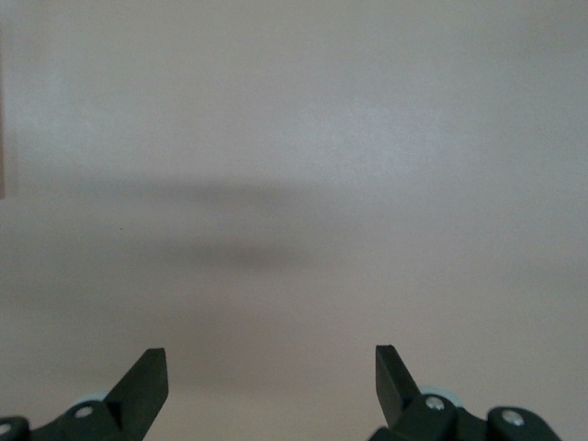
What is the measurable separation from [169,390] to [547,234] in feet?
2.046

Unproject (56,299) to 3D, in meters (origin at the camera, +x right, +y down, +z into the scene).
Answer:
(-0.374, 0.122, 0.549)

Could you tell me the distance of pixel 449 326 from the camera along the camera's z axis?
537 mm

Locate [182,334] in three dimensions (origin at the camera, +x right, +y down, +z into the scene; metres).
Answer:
(-0.177, 0.176, 0.551)

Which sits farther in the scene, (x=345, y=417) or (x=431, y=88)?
(x=345, y=417)

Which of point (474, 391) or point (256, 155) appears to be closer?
point (256, 155)

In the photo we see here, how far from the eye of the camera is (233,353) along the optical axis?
0.553 metres

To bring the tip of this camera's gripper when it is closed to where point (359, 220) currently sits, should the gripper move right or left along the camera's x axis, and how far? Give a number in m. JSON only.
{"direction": "right", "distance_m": 0.103}

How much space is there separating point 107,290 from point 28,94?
30.5 cm

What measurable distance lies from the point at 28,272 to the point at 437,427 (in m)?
0.636

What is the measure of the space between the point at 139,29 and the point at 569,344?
0.777m

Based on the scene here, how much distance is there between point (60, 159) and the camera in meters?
0.515

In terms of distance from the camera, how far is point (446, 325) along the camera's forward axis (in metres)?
0.537

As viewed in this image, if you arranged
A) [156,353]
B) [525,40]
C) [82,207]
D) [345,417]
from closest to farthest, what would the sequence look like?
[156,353], [525,40], [82,207], [345,417]

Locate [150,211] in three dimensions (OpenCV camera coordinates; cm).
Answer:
(-21.6, -1.5, 52.4)

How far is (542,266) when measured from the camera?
0.519 m

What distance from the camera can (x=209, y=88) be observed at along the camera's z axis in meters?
0.495

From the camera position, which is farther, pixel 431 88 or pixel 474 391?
pixel 474 391

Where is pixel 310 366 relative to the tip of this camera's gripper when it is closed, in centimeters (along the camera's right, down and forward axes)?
(3.4, 16.5, 38.9)

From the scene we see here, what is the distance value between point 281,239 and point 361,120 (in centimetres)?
20.3

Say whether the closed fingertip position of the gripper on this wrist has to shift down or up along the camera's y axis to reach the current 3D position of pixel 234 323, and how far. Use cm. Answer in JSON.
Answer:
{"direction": "down", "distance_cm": 9.7}

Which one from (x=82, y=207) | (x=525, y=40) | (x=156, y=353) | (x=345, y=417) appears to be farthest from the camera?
(x=345, y=417)

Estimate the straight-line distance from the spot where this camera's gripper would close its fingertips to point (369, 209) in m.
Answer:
0.377

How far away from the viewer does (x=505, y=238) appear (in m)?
0.514

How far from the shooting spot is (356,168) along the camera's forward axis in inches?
19.91

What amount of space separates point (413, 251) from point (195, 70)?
15.91 inches

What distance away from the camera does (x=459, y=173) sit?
0.502m
